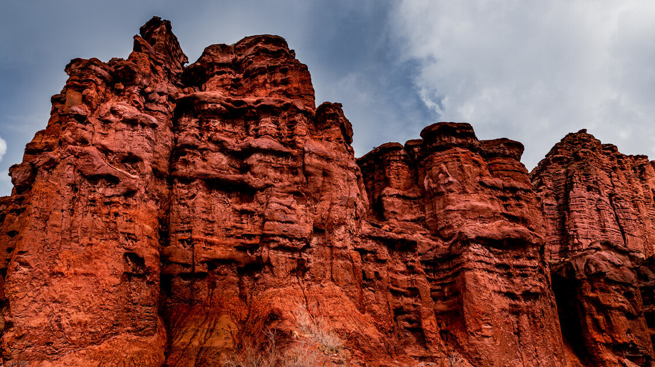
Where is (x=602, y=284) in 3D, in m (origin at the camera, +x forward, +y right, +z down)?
(21.73, 14.37, 5.29)

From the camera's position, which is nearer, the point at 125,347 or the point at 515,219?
the point at 125,347

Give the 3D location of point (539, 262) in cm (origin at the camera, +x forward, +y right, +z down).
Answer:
(2069, 1057, 392)

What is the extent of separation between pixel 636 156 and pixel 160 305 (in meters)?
44.1

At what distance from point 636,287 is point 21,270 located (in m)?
27.3

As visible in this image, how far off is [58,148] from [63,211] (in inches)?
87.7

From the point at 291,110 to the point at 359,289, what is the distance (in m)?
8.70

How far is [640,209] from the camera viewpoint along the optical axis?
34937mm

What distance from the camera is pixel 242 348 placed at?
13584mm

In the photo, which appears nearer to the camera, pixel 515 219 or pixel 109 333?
pixel 109 333

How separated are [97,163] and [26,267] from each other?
151 inches

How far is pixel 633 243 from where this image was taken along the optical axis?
33.0m

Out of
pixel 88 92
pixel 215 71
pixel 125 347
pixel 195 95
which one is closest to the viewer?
pixel 125 347

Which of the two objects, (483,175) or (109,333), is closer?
(109,333)

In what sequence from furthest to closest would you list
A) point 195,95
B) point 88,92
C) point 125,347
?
point 195,95
point 88,92
point 125,347

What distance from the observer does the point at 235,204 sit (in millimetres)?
16853

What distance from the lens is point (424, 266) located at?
20.5 m

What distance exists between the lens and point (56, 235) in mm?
12423

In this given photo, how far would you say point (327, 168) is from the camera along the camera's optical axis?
1847 cm

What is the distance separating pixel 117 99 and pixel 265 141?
602 centimetres

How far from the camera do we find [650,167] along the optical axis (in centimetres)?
3945

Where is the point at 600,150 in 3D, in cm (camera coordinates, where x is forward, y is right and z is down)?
(3609, 2372, -288)

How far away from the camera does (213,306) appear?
48.6 feet
